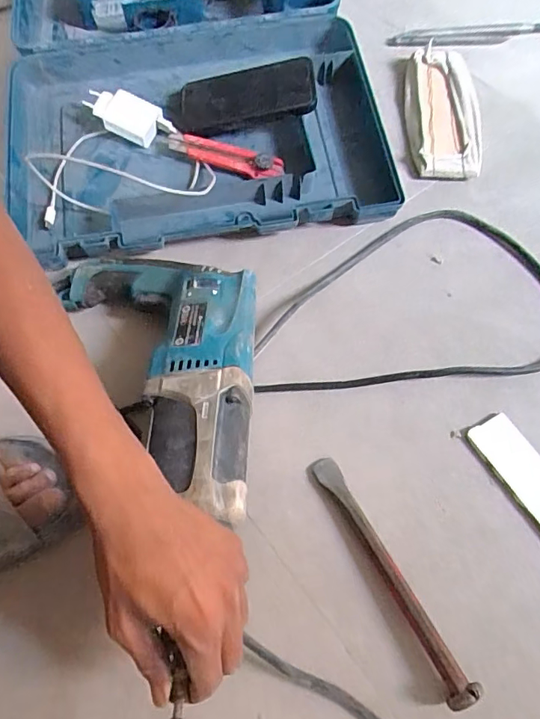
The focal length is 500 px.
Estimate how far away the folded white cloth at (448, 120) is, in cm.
64.7
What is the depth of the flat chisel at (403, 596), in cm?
40.0
